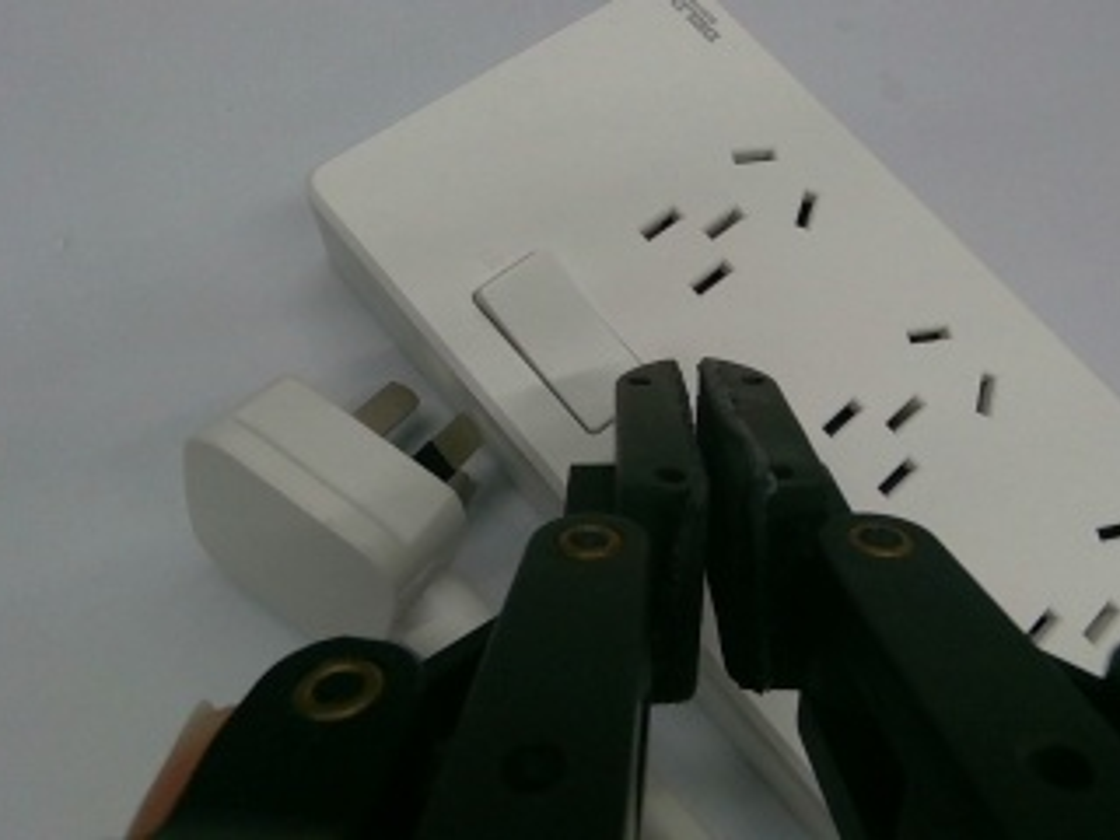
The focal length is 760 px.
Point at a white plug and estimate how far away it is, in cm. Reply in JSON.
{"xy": [323, 516], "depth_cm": 9.3}
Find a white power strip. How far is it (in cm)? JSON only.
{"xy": [624, 208], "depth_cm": 12.7}
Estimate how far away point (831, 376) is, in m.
0.123
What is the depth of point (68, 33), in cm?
14.8
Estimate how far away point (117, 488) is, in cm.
12.5
